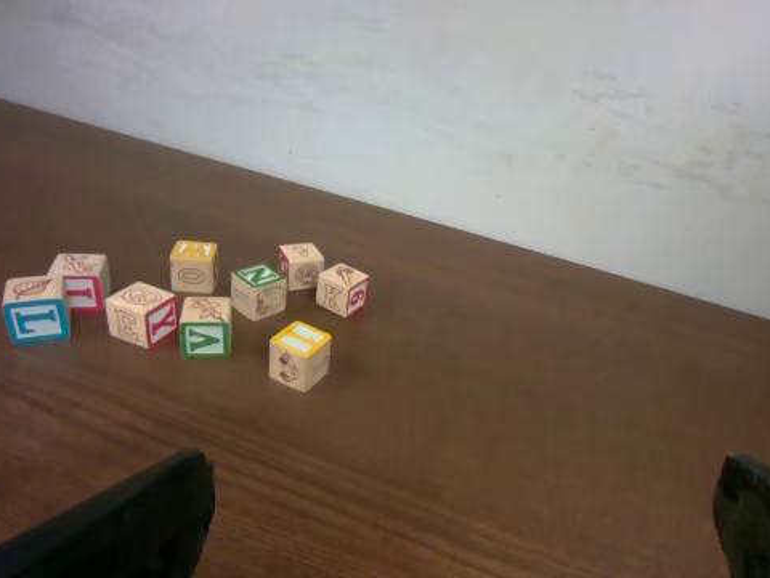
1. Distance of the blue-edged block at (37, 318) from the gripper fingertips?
0.356 meters
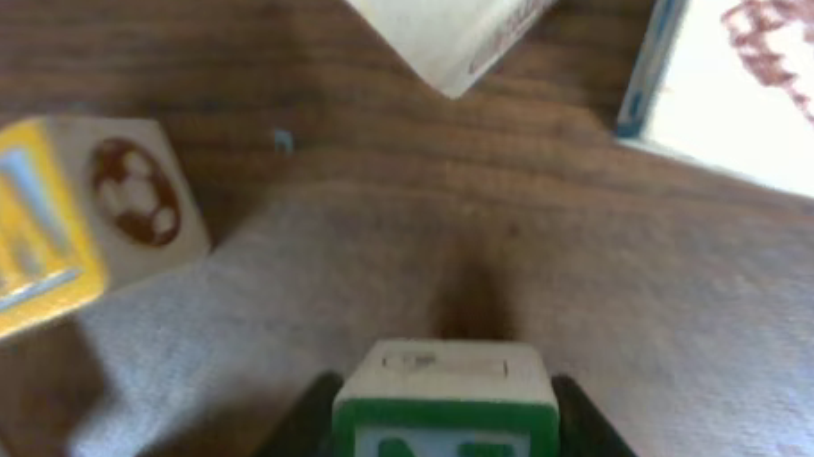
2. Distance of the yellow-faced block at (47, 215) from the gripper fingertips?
0.069 meters
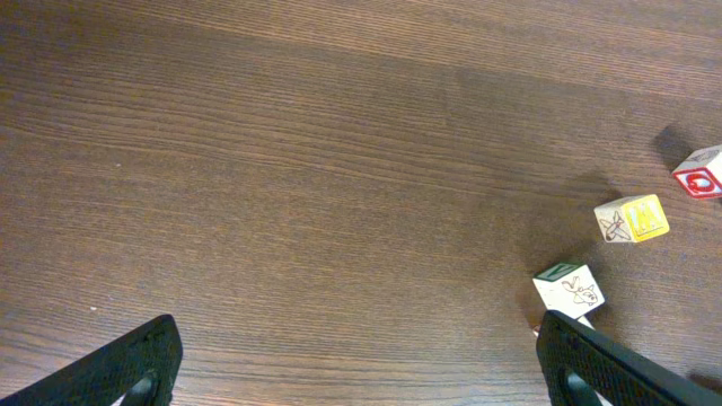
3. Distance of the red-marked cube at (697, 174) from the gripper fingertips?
0.337 meters
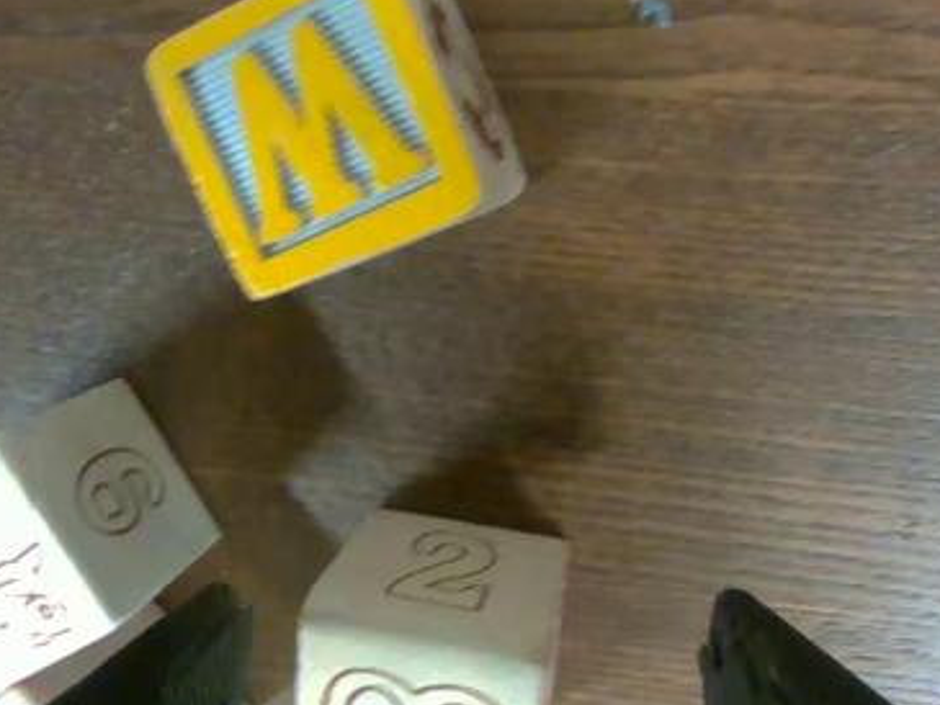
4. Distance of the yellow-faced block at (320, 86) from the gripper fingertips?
0.063 meters
